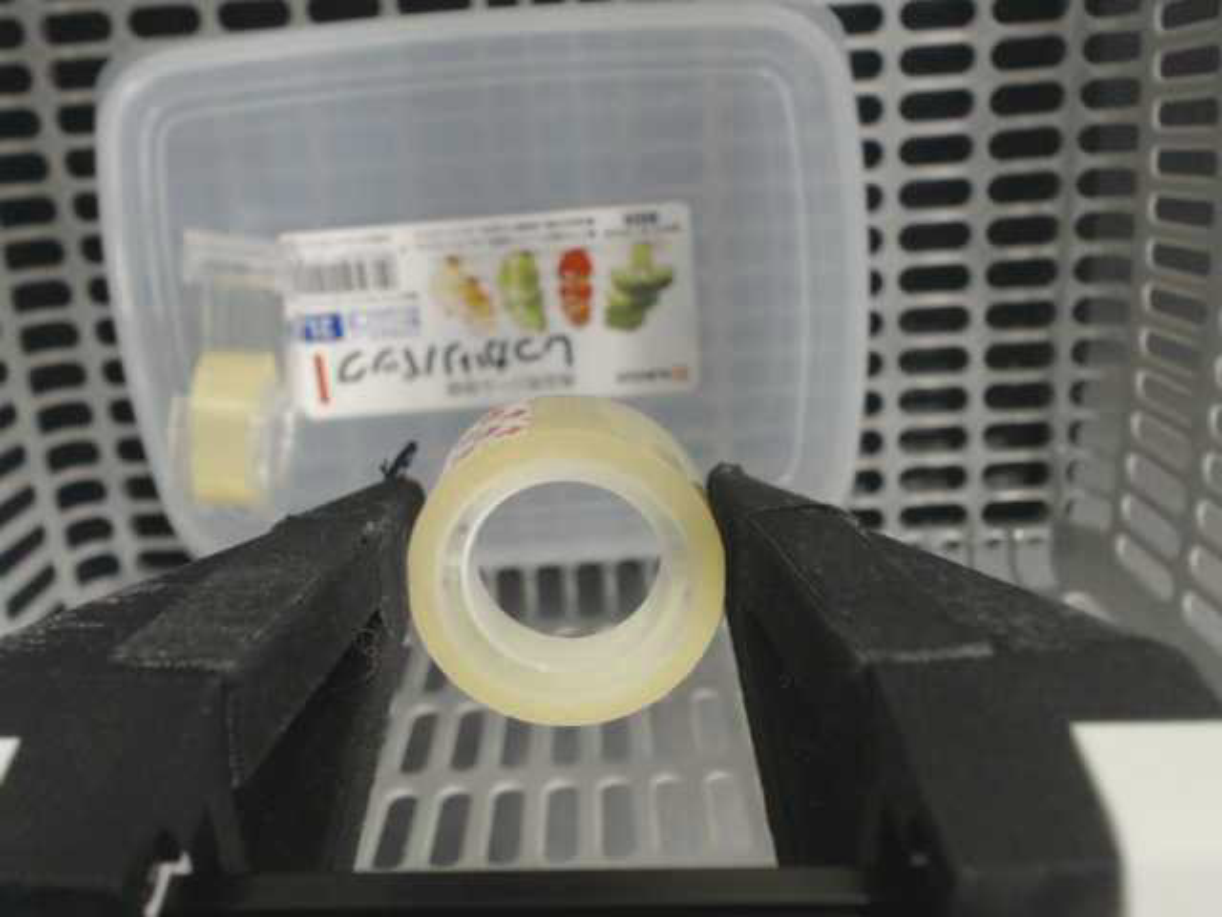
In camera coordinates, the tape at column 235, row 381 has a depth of 13in.
